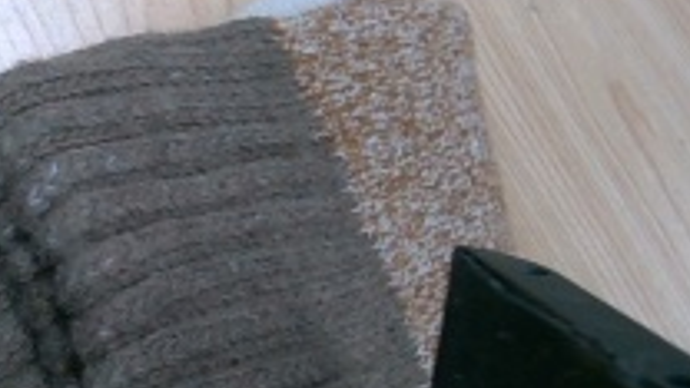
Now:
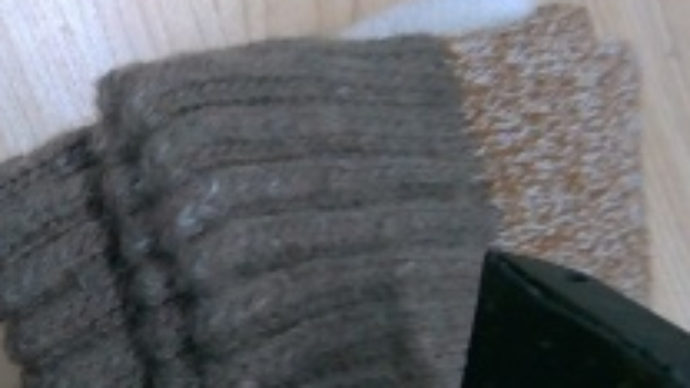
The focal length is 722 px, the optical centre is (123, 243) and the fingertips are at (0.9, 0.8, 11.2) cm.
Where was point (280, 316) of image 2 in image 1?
[129, 272]
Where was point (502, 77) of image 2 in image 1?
[328, 45]
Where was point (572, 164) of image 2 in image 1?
[405, 112]
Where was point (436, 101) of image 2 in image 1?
[269, 73]
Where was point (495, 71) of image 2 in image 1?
[321, 40]
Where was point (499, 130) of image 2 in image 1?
[333, 91]
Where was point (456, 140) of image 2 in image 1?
[293, 105]
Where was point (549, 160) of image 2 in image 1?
[383, 111]
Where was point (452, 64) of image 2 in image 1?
[280, 39]
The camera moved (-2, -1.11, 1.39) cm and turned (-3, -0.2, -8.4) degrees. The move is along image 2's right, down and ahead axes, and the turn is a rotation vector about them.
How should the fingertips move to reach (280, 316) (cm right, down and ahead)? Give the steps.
Same point in image 1: (129, 272)
Lens distortion: small
Without the rotation = (129, 272) rotated by (3, 0.2, 8.4) degrees = (130, 235)
Disparity in x = 130 - 280 = -150 px
Pixels from centre = 130 - 123 = 7 px
Depth = (focal length · move right - pixels from centre · move ahead) / disparity = (722 · (-2) - 7 · 1.39) / (-150) = (-1444 - 9.73) / (-150) = -1453.73 / (-150) = 9.7 cm
Right of the camera = (x - centre x) · depth / focal length = (280 - 123) · 9.7 / 722 = 2.1 cm
Down from the camera = (y - centre y) · depth / focal length = (316 - 243) · 9.7 / 722 = 1.0 cm
From the fingertips = (right, down, depth) - fingertips = (2.1, 1.0, 9.7) - (0.9, 0.8, 11.2) = (1.2, 0.2, -1.5) cm
If I closed now, would that point be between the fingertips? yes
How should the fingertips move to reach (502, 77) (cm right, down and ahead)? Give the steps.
Same point in image 1: (328, 45)
Lens distortion: small
Without the rotation = (328, 45) rotated by (3, 0.2, 8.4) degrees = (364, 37)
Disparity in x = 364 - 502 = -138 px
Pixels from centre = 364 - 123 = 241 px
Depth = (focal length · move right - pixels from centre · move ahead) / disparity = (722 · (-2) - 241 · 1.39) / (-138) = (-1444 - 334.99) / (-138) = -1778.99 / (-138) = 12.9 cm
Right of the camera = (x - centre x) · depth / focal length = (502 - 123) · 12.9 / 722 = 6.8 cm
Down from the camera = (y - centre y) · depth / focal length = (77 - 243) · 12.9 / 722 = -3.0 cm
From the fingertips = (right, down, depth) - fingertips = (6.8, -3.0, 12.9) - (0.9, 0.8, 11.2) = (5.9, -3.8, 1.7) cm
If I closed now, would that point be between the fingertips? no
